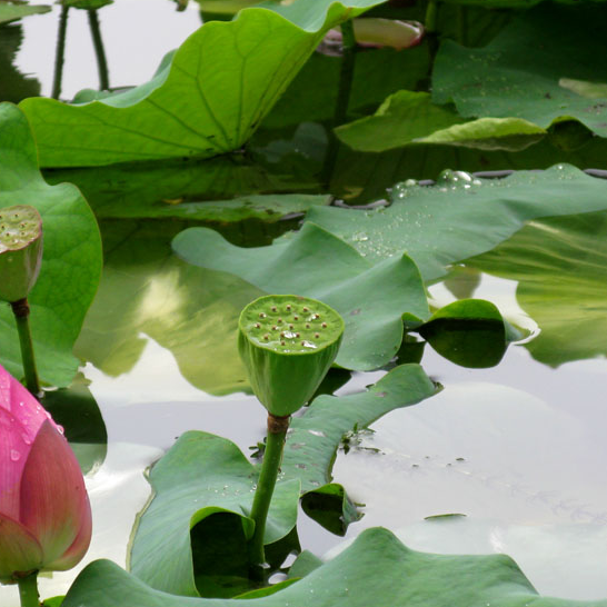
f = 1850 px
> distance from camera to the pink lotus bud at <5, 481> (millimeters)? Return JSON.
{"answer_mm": 882}
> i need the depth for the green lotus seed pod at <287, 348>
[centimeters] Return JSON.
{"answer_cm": 91.9}
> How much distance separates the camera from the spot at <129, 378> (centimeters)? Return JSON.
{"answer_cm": 129.3}
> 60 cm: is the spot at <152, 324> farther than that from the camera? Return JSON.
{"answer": true}
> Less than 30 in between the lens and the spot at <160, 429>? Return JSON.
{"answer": false}
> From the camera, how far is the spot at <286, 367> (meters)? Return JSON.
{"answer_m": 0.919}
